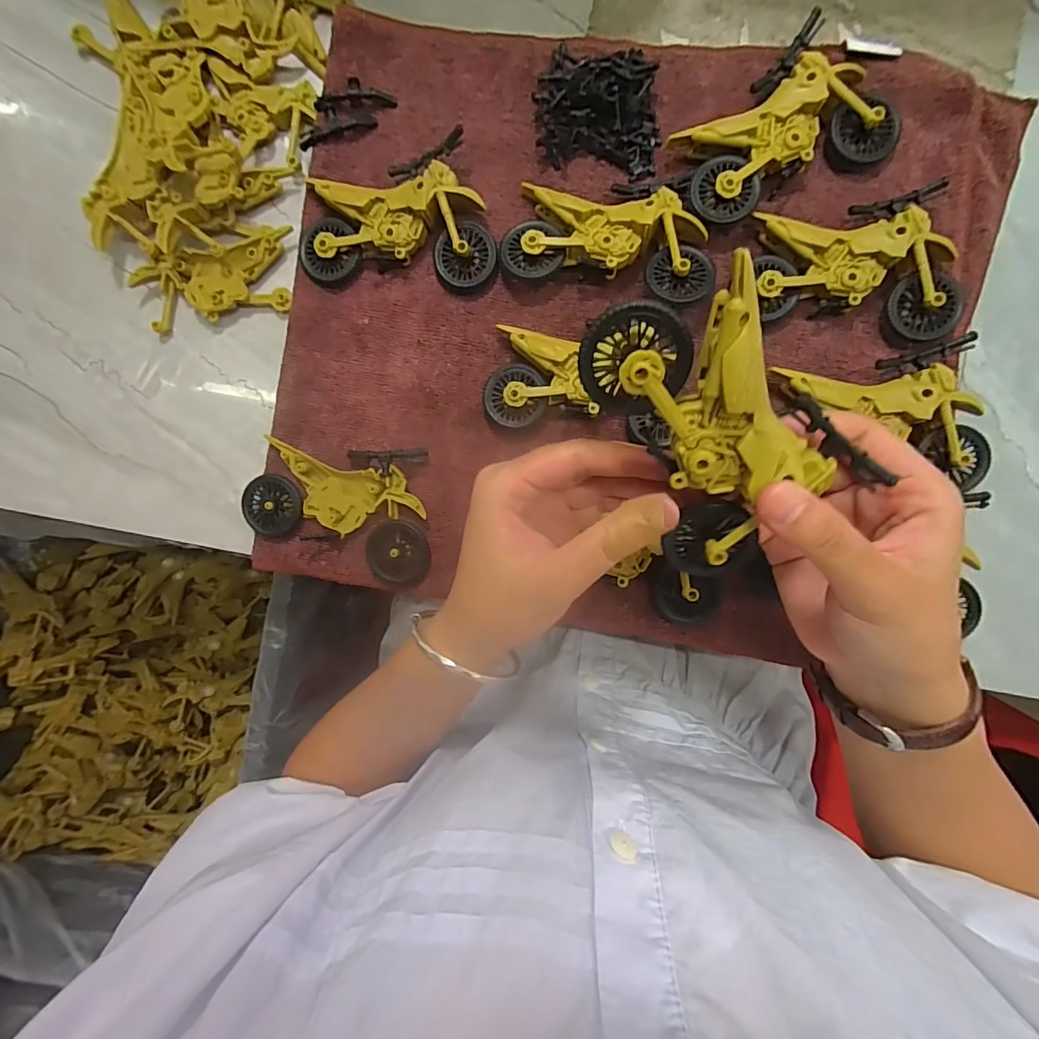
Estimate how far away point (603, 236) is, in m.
0.26
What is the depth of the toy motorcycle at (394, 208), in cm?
27.9
